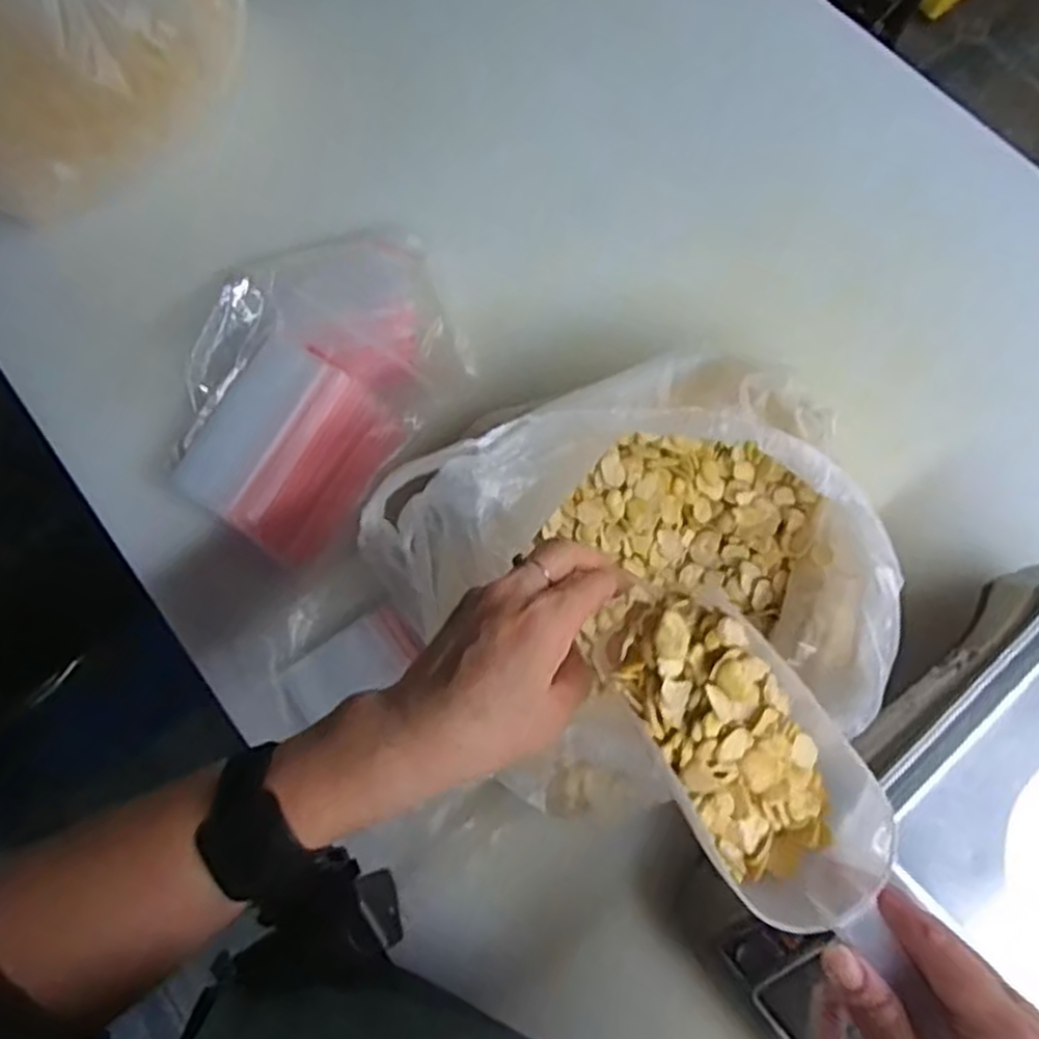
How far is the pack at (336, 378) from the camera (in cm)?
59.2
